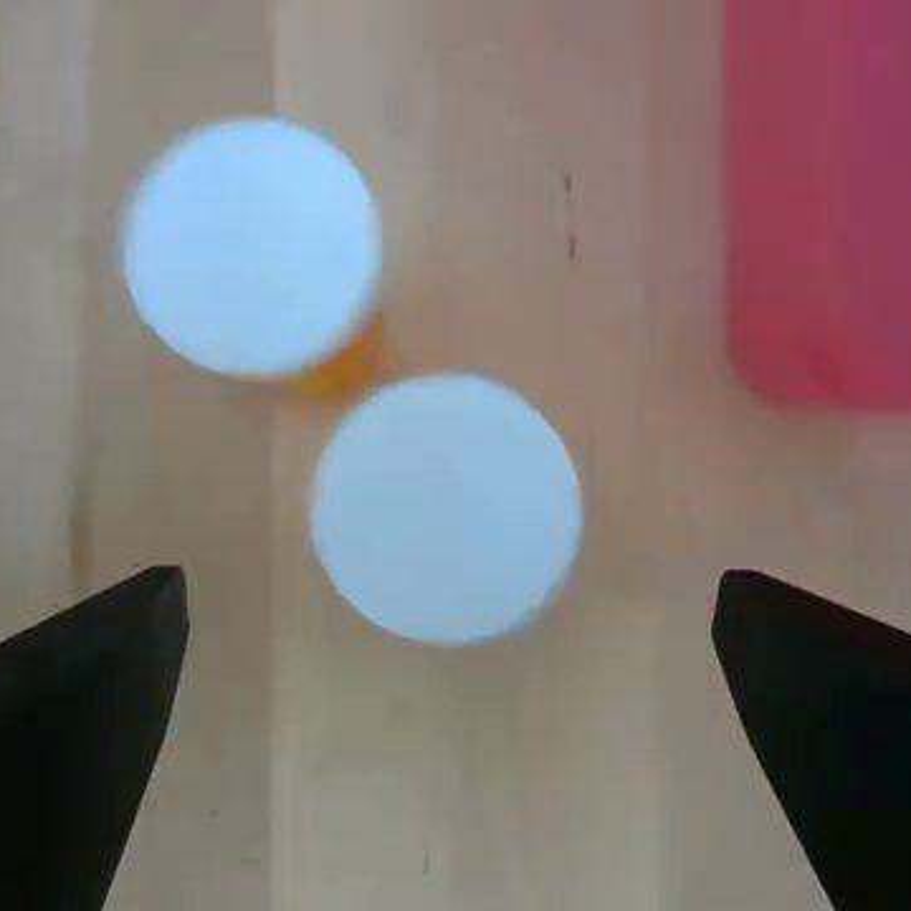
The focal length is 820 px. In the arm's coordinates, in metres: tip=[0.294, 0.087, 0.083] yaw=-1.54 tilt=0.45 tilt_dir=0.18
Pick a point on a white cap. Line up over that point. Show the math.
White cap: at (446, 497)
Where the gripper would land: (422, 593)
Gap right in the image ≈ 0.004 m
Gap up in the image ≈ 0.016 m
Image right, in the arm's axes = (cos(yaw), sin(yaw)) = (cos(-1.54), sin(-1.54)) = (0.031, -1.000)
Image up, in the arm's axes = (-sin(yaw), cos(yaw)) = (1.000, 0.031)
Move = gap right × image right + gap up × image up = 0.004 × (0.031, -1.000) + 0.016 × (1.000, 0.031) = (0.016, -0.004) m
New position = tip + move = (0.294, 0.087) + (0.016, -0.004) = (0.310, 0.083) m
Distance to move = √(0.016² + (-0.004)²) = 0.016 m
Lined up already (within 0.02 m)? 0.016 < 0.02, so yes
